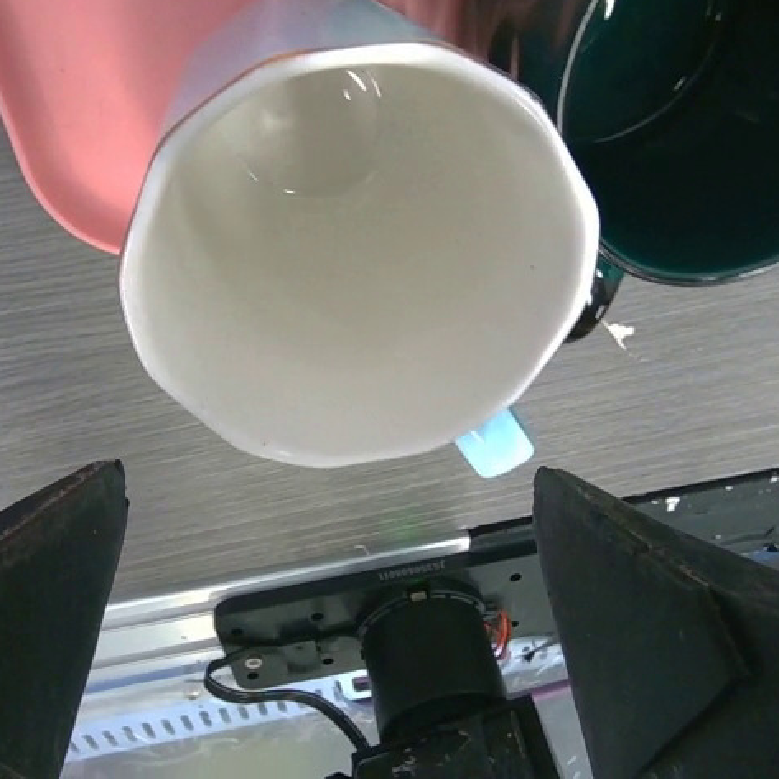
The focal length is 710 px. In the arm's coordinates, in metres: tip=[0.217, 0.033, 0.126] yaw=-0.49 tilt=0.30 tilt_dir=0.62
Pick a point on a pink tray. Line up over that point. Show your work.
Pink tray: at (84, 50)
Spot straight below the gripper: (327, 473)
Error right in the image: about -0.054 m
Error up in the image: about 0.064 m
Image right, in the arm's axes = (cos(yaw), sin(yaw)) = (cos(-0.49), sin(-0.49)) = (0.882, -0.471)
Image up, in the arm's axes = (-sin(yaw), cos(yaw)) = (0.471, 0.882)
Move = error right * image right + error up * image up = -0.054 * (0.882, -0.471) + 0.064 * (0.471, 0.882) = (-0.017, 0.082) m
Goal = tip + move = (0.217, 0.033) + (-0.017, 0.082) = (0.200, 0.115) m
Distance to move = sqrt((-0.017)^2 + 0.082^2) = 0.084 m
Lined up to begin with (within 0.02 m)? 0.084 >= 0.02, so no
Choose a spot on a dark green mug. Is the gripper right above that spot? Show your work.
Dark green mug: at (743, 102)
Spot straight below the gripper: (327, 473)
Error right in the image: about 0.127 m
Error up in the image: about 0.054 m
Image right, in the arm's axes = (cos(yaw), sin(yaw)) = (cos(-0.49), sin(-0.49)) = (0.882, -0.471)
Image up, in the arm's axes = (-sin(yaw), cos(yaw)) = (0.471, 0.882)
Move = error right * image right + error up * image up = 0.127 * (0.882, -0.471) + 0.054 * (0.471, 0.882) = (0.137, -0.012) m
Goal = tip + move = (0.217, 0.033) + (0.137, -0.012) = (0.354, 0.021) m
Distance to move = sqrt(0.137^2 + (-0.012)^2) = 0.138 m
Lined up (within 0.02 m)? 0.138 >= 0.02, so no
